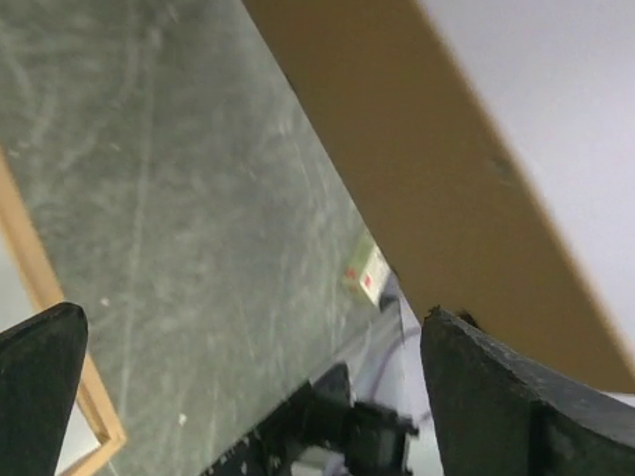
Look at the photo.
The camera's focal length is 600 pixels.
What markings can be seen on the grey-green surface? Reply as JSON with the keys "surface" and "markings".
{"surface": "grey-green", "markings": "pale streaks and scattered light spots"}
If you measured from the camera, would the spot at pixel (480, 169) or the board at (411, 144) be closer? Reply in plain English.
That would be the spot at pixel (480, 169).
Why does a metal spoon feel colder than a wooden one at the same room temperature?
Metal conducts heat away from your hand faster than wood does.
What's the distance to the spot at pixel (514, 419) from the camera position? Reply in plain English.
Roughly 9.2 centimetres from the viewpoint.
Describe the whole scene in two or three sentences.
Two dark gripper fingers reach in from the bottom of the view above a worn grey-green surface. A large tan, flat-sided object cuts diagonally across the upper right, and a pale panel with a wooden-looking edge sits at the lower left. Some dark, cluttered equipment and a small yellowish box-like item are visible in the background.
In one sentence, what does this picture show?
It shows a gripper's view of a scuffed workspace with a large tan object slanting across it and dark equipment in the background.
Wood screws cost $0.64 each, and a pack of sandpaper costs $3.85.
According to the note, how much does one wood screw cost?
$0.64 each
